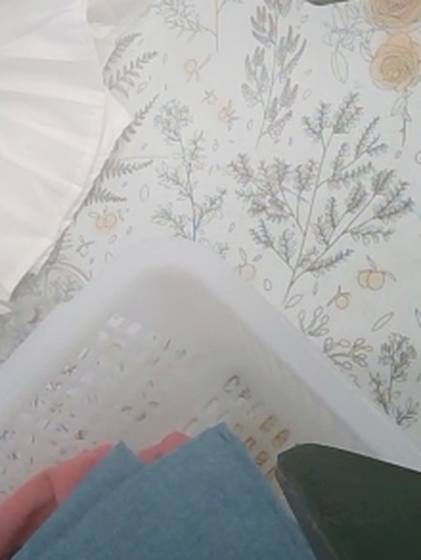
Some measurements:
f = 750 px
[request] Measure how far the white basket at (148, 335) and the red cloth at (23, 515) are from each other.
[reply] Roughly 101 millimetres.
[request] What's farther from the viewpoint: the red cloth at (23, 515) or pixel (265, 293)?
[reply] Pixel (265, 293).
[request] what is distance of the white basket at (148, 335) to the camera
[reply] Roughly 346 millimetres.
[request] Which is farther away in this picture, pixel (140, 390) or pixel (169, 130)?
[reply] Pixel (169, 130).
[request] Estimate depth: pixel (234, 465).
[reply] Roughly 320 millimetres.
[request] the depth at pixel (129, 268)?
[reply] Roughly 317 millimetres.
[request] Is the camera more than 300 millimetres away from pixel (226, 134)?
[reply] Yep.
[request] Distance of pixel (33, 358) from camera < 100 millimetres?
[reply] Nope.
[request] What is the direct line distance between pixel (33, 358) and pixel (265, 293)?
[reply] Roughly 135 millimetres.
